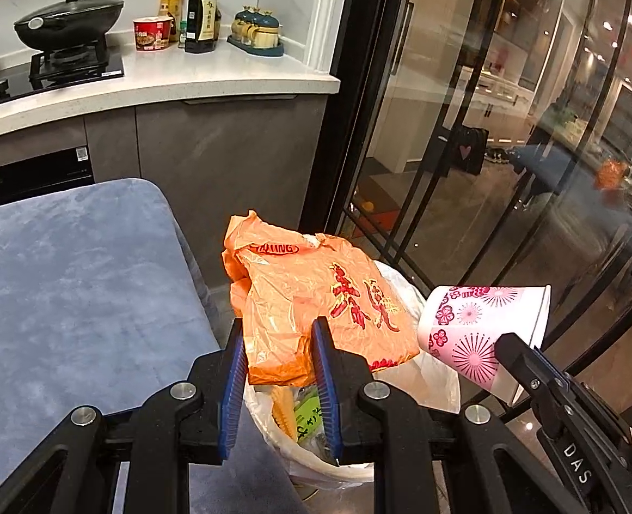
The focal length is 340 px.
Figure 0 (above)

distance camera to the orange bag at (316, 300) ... 13 centimetres
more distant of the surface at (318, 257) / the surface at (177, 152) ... the surface at (177, 152)
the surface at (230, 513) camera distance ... 20 centimetres
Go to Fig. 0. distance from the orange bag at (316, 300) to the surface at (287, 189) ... 91 centimetres
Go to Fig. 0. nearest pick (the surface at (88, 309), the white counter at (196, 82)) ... the surface at (88, 309)
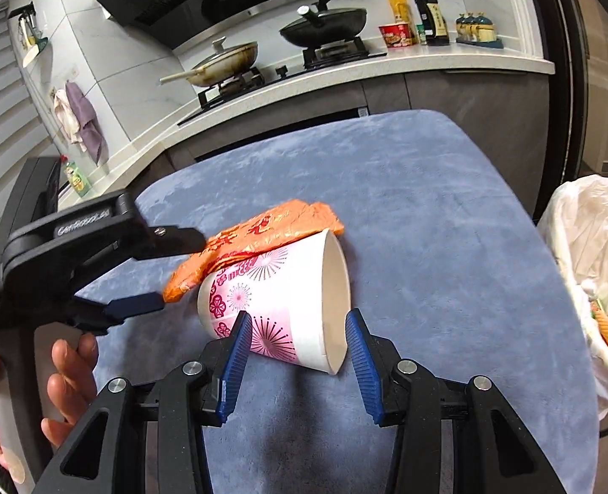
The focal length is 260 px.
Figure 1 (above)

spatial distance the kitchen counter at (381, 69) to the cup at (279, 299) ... 66 centimetres
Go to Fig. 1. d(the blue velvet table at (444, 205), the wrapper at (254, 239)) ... 17 centimetres
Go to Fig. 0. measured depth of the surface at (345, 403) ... 8 centimetres
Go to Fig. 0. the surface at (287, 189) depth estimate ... 101 centimetres
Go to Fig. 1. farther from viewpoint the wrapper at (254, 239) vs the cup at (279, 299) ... the wrapper
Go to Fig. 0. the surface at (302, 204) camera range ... 110 centimetres
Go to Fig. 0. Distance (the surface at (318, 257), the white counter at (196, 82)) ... 65 centimetres
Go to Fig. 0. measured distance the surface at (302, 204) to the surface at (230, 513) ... 98 centimetres
